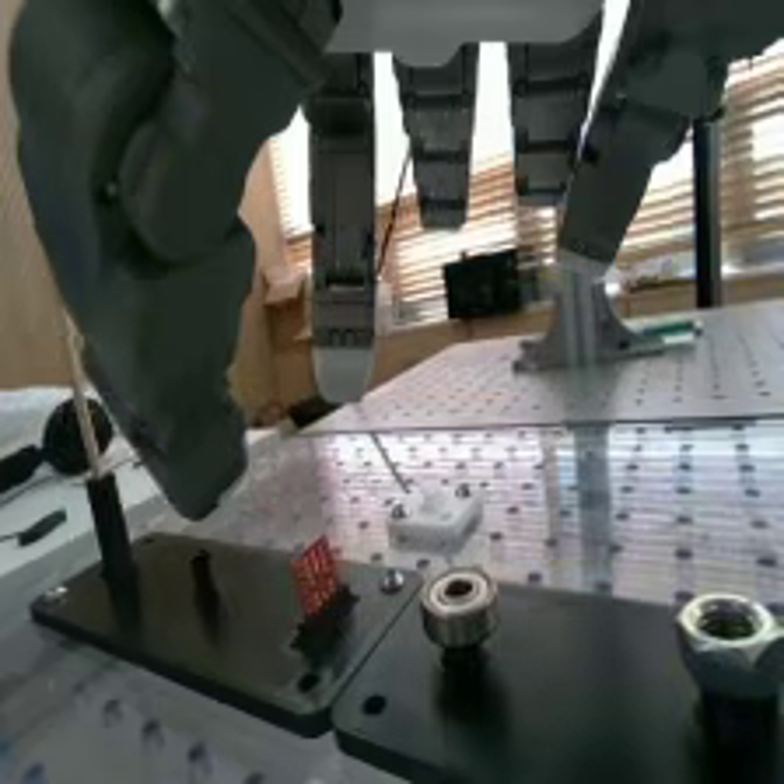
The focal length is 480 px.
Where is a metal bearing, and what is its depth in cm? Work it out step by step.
Location: (460, 607)
Endpoints: (421, 609), (495, 609)
Span in the image = 495 - 421 = 74 px
True span ~ 2.1 cm
Depth = focal length * true span / span in the image = 480 * 2.1 / 74 = 13.6 cm
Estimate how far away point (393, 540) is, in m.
0.240
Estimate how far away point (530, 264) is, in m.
2.552
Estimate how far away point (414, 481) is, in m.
0.307
